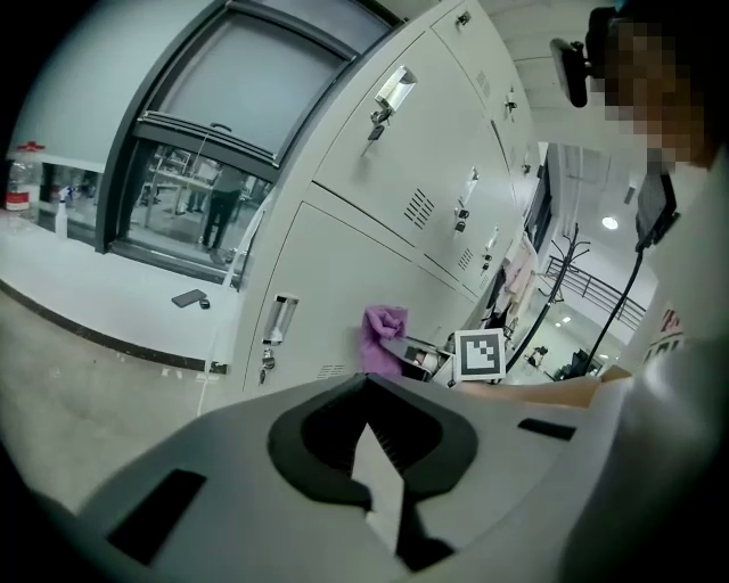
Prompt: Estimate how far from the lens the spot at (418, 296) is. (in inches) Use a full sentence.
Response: Relative to the camera, the spot at (418, 296) sits at a depth of 18.3 in.

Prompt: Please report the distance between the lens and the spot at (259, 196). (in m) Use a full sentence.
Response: The spot at (259, 196) sits 0.746 m from the camera.

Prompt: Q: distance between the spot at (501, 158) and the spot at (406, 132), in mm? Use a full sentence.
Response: A string stretched from the spot at (501, 158) to the spot at (406, 132) would measure 432 mm.

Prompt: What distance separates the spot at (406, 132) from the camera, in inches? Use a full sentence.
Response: Relative to the camera, the spot at (406, 132) sits at a depth of 9.1 in.

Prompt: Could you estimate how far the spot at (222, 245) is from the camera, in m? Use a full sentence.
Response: The spot at (222, 245) lies at roughly 0.763 m from the camera.

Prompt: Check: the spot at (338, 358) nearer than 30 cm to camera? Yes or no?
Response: no

